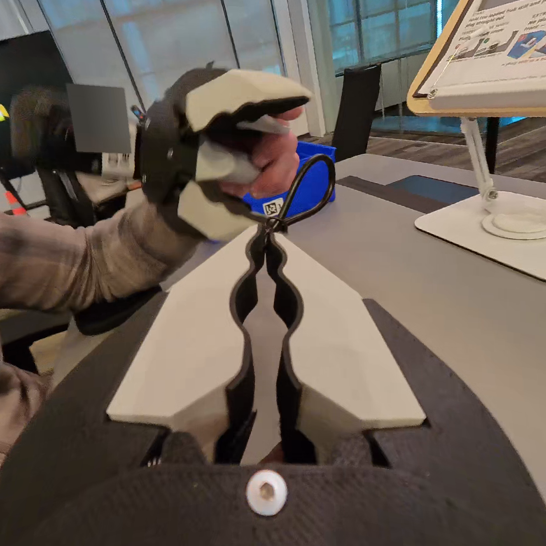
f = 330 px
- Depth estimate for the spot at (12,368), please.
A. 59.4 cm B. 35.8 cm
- B
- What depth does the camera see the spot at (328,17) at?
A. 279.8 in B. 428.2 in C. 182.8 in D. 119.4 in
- C
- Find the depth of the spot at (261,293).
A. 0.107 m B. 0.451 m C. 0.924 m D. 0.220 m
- B
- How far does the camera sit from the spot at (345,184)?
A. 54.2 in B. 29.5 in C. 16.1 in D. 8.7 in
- B
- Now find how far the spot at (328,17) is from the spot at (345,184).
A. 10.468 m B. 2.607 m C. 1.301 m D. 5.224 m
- D
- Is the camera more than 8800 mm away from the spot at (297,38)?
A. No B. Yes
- A
